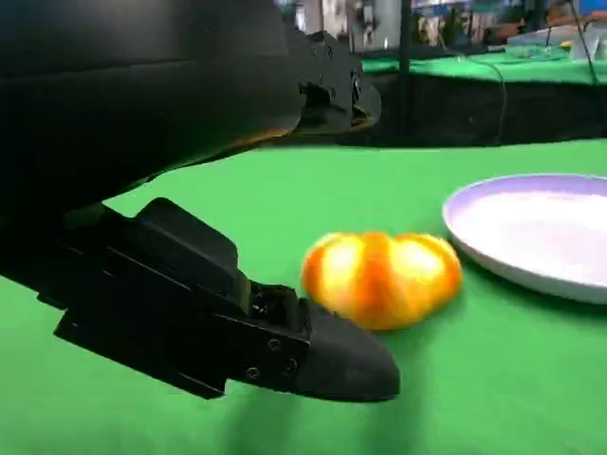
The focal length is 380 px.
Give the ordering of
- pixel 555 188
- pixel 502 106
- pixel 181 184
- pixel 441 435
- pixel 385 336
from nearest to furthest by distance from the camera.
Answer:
1. pixel 441 435
2. pixel 385 336
3. pixel 555 188
4. pixel 181 184
5. pixel 502 106

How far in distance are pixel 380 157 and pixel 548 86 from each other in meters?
0.62

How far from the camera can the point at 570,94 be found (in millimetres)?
875

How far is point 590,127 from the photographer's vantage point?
34.32 inches

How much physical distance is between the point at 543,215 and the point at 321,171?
287 millimetres

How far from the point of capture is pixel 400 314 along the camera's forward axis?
0.687 feet

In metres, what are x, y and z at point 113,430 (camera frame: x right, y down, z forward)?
(-0.094, 0.098, 0.178)

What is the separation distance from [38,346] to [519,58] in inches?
49.14

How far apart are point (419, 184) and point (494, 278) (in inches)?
8.13

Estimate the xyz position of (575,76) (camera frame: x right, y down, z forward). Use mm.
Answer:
(622, -358, 861)

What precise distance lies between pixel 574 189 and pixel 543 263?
0.14 metres

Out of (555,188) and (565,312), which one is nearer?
(565,312)

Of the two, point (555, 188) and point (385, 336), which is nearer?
point (385, 336)

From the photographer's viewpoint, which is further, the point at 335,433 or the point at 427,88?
the point at 427,88

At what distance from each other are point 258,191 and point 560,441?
0.40 meters

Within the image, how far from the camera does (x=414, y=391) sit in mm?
181

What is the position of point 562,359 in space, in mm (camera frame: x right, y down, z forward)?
(130, 67, 188)

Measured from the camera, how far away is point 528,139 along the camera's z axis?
94.2 centimetres

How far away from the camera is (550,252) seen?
0.920 feet

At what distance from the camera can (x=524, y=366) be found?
18.7 centimetres

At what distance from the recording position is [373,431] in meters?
0.16

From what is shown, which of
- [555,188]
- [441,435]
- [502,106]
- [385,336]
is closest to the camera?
[441,435]

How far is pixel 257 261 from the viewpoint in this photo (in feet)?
1.04
